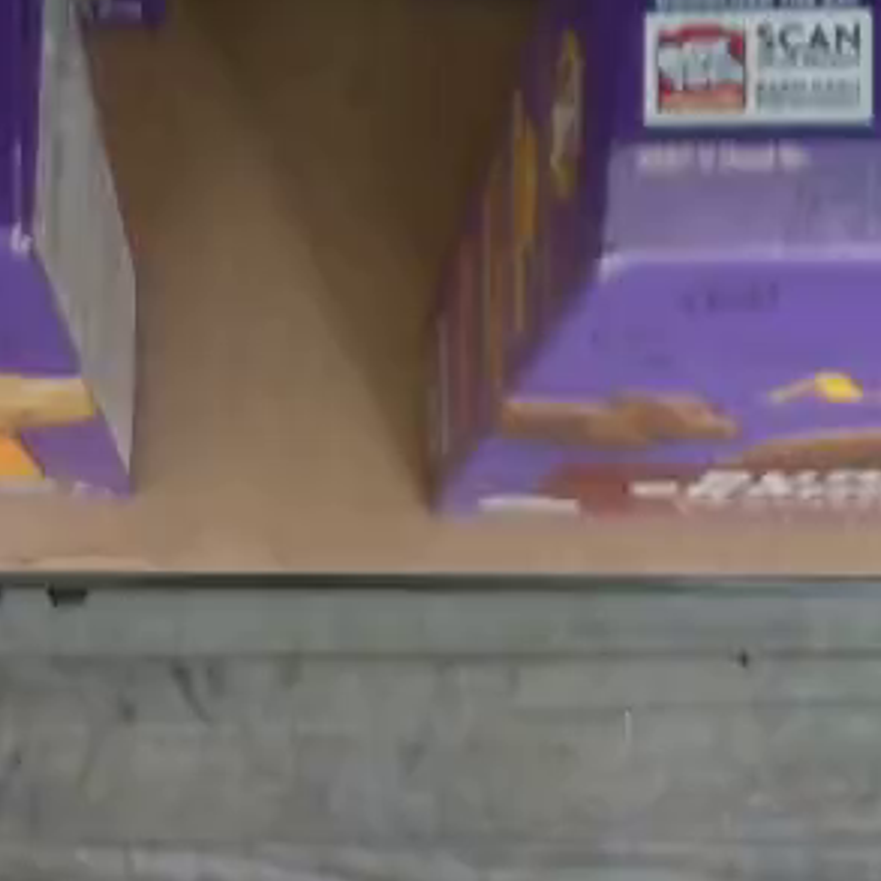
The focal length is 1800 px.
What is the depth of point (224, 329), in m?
0.41
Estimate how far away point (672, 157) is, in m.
0.20
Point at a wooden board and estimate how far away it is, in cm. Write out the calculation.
Location: (302, 124)
Edges: (165, 31), (165, 572)
Span in the image = 572 - 31 = 541 px
Actual span: about 12.1 cm
Depth = focal length * actual span / span in the image = 1800 * 12.1 / 541 = 40.3 cm
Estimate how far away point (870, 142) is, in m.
0.20
